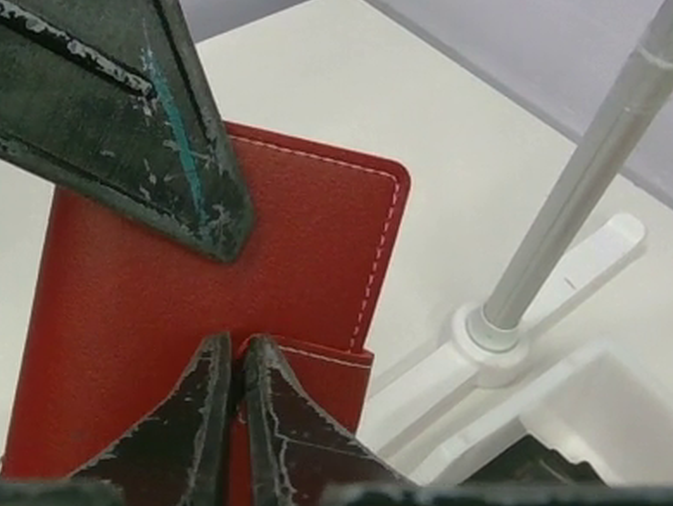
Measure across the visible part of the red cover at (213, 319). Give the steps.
Real span ≈ 7.0 cm
Endpoints: (38, 285), (361, 349)
Span in pixels = √((361 - 38)² + (349 - 285)²) = 329 px
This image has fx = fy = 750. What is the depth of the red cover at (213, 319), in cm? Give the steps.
Depth = focal length × real span / span in pixels = 750 × 7.0 / 329 = 16.0 cm
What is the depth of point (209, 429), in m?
0.097
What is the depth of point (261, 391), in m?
0.111
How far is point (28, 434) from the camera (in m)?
0.162
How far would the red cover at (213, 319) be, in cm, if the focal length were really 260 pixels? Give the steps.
Depth = focal length × real span / span in pixels = 260 × 7.0 / 329 = 5.5 cm
